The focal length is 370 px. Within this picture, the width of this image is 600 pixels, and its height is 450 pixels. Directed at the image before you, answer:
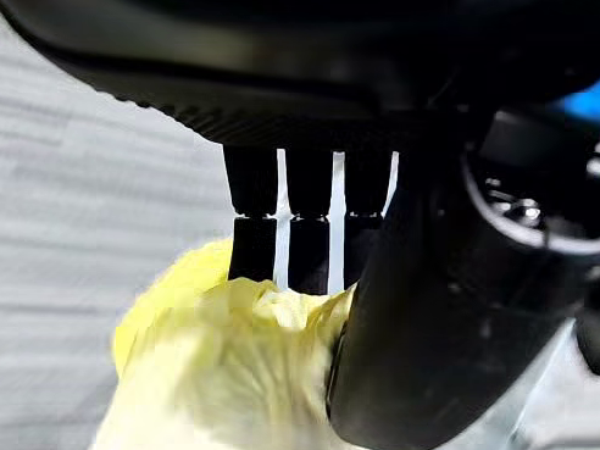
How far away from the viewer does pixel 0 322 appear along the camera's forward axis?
636 mm

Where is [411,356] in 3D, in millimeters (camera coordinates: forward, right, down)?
(59, 19, 22)

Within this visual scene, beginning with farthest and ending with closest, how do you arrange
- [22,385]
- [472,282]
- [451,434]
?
[22,385] > [451,434] > [472,282]

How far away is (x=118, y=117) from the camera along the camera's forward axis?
93.7 centimetres

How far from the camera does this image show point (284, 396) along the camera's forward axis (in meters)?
0.085

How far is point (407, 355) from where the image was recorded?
0.059 metres

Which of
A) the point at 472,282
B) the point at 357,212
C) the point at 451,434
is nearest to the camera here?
the point at 472,282

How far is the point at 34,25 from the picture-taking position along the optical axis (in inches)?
2.06

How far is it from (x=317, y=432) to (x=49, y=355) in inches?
27.33

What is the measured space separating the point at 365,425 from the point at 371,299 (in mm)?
33

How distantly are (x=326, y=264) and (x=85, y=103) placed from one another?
96.1 centimetres

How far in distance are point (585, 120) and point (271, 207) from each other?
0.384 feet

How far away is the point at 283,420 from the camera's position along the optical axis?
0.274 ft

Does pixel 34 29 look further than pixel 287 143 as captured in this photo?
No

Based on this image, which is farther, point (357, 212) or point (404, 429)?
point (357, 212)

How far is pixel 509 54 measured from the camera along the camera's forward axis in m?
0.043

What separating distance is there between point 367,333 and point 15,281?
78.1 centimetres

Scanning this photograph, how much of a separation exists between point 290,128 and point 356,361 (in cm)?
4.8

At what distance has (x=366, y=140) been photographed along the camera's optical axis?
73mm

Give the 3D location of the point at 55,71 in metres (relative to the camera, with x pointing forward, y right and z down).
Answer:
(0.951, -0.556, -0.352)

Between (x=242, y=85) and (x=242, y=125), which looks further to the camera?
(x=242, y=125)

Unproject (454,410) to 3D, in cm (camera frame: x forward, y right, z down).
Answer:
(6.3, 2.8, 3.4)

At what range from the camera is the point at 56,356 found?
63.2 centimetres
